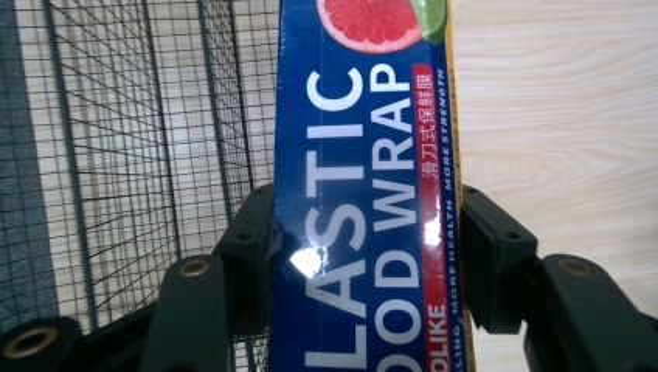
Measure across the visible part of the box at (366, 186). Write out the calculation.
Actual size ≈ 4.7 cm
Endpoints: (275, 186), (460, 186)
Size in pixels = 460 - 275 = 185 px
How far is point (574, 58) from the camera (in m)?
0.367
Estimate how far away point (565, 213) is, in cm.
37.0
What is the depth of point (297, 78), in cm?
9.1
